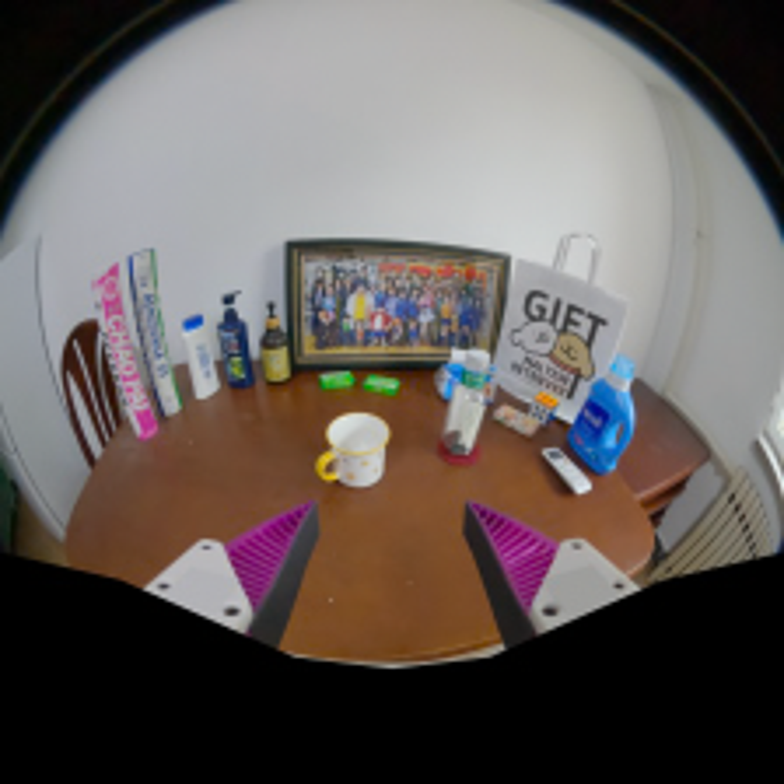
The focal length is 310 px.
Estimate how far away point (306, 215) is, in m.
0.662
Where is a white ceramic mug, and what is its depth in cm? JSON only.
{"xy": [355, 449], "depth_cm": 43.3}
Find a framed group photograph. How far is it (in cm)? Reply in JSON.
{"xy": [397, 302], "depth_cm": 77.1}
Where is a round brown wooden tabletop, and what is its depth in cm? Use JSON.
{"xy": [351, 526], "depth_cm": 41.9}
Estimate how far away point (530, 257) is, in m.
0.810
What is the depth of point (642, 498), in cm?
54.9
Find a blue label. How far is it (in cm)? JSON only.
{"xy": [603, 425], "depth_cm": 51.3}
